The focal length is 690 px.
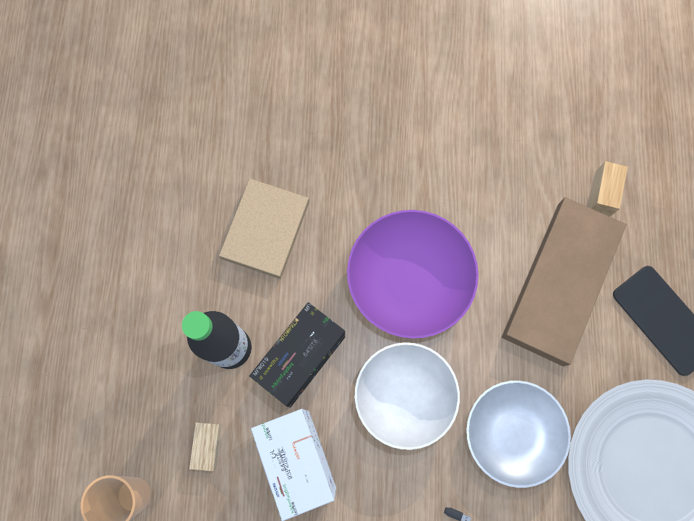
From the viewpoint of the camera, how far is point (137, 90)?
106.6 cm

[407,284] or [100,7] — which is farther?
[100,7]

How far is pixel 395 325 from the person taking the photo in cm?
96.3

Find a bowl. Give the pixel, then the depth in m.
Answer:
(518, 433), 0.946 m

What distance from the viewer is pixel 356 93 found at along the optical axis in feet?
3.495

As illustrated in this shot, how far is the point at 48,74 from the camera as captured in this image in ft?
3.515

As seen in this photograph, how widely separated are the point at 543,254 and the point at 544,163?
0.154 m

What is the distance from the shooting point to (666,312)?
0.980m

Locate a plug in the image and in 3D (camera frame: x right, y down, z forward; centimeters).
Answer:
[456,514], at (14.5, 33.5, 91.6)

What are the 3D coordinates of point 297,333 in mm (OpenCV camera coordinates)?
(-65, 96, 907)

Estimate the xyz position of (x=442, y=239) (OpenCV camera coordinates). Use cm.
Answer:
(13.6, -3.0, 99.4)

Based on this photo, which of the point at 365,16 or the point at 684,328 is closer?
the point at 684,328

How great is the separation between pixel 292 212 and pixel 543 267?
364mm

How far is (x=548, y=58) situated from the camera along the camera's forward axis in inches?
42.50

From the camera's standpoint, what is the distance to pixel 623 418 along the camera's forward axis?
3.111 ft

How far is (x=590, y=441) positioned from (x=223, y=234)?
1.928 feet

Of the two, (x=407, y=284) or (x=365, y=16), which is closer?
(x=407, y=284)

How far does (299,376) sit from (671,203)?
60.3 cm

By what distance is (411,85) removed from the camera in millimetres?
1068
